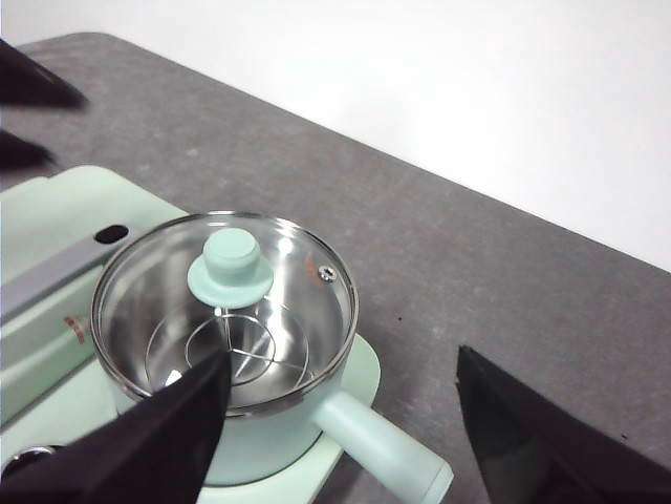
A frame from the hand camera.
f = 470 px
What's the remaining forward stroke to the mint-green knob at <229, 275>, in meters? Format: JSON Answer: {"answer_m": 0.134}
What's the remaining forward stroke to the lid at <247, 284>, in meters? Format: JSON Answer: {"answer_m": 0.141}
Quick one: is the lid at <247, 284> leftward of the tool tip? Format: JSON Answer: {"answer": true}
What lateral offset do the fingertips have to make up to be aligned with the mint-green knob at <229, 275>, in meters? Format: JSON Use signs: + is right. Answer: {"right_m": -0.064}
